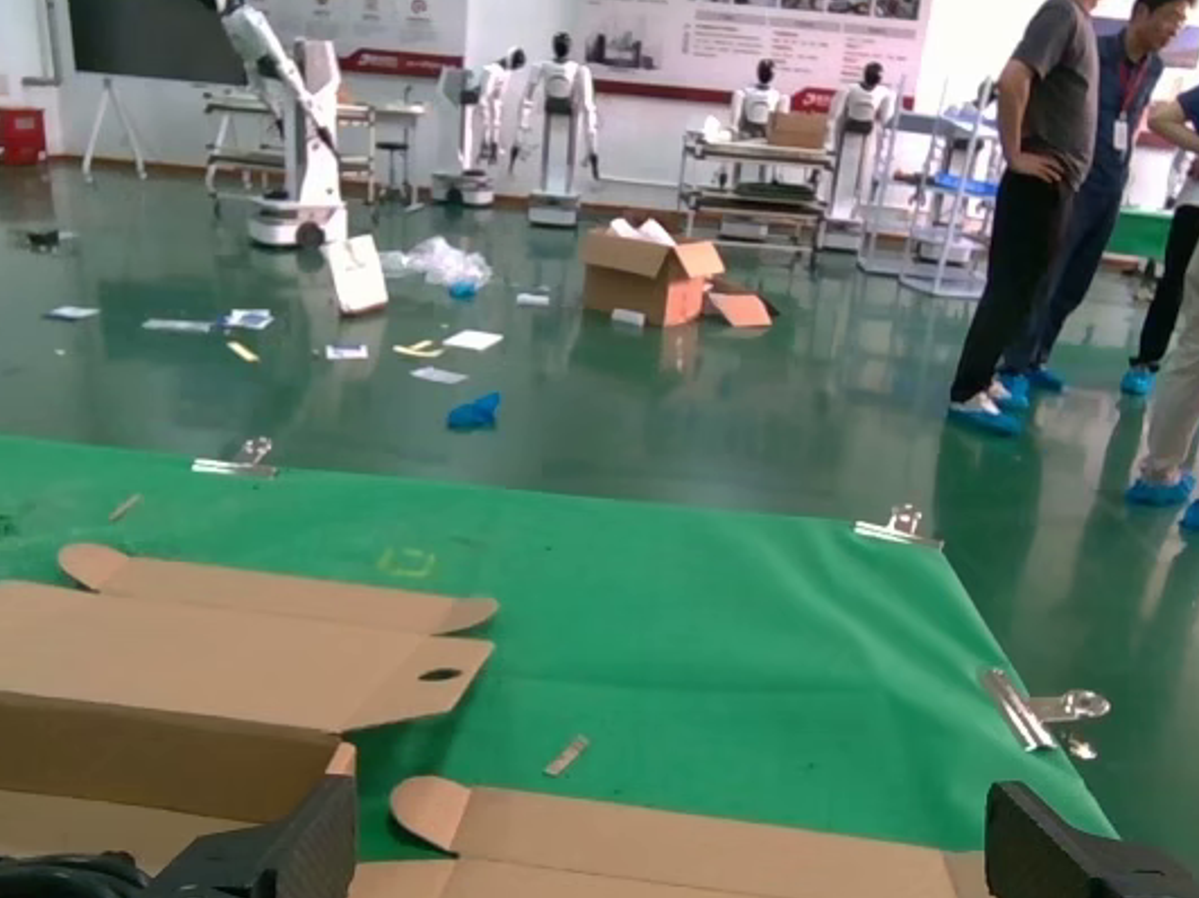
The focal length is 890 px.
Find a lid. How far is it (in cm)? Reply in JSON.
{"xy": [104, 569], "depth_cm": 60.9}
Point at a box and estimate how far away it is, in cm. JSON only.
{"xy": [552, 874], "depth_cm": 40.0}
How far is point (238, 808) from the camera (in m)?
0.42
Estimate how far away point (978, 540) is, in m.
2.52
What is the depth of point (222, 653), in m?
0.49
